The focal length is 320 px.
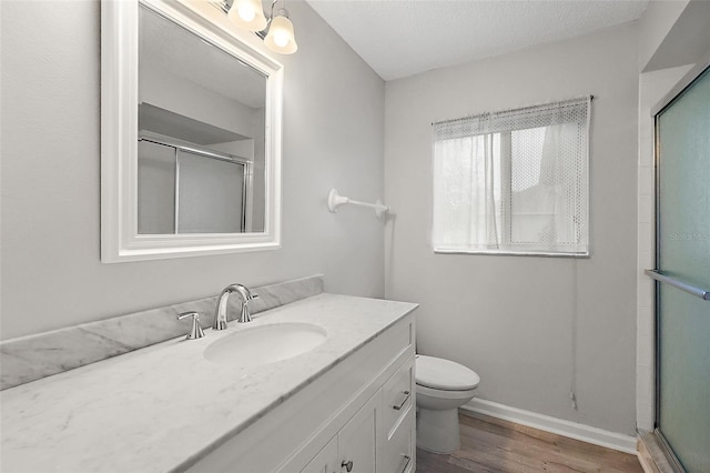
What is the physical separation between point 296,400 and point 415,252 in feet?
5.78

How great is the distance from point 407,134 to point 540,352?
67.1 inches

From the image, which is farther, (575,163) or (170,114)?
(575,163)

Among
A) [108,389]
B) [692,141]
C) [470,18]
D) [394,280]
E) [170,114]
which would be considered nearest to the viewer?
[108,389]

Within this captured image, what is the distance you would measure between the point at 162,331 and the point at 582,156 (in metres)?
2.23

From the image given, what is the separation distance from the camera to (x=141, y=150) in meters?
0.95

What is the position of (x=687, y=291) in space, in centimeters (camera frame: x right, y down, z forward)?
(137, 23, 132)

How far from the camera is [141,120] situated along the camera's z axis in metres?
0.95

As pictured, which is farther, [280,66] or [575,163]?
[575,163]

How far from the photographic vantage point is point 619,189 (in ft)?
5.88

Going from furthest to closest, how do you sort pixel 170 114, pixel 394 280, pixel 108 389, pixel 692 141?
1. pixel 394 280
2. pixel 692 141
3. pixel 170 114
4. pixel 108 389

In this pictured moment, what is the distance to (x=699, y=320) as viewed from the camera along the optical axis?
1314 mm

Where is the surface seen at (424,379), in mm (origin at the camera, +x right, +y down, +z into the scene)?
(375, 772, 1739)

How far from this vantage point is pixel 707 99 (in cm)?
124

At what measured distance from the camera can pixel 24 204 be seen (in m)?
0.73

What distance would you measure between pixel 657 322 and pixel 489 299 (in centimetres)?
83

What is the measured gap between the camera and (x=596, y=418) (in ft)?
6.02

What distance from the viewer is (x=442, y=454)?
1737 millimetres

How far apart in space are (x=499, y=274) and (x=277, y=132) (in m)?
1.60

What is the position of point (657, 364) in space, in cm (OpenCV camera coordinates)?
(160, 68, 170)

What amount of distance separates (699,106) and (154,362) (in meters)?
2.15

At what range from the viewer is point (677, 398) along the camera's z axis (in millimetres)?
1503

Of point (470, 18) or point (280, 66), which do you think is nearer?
point (280, 66)
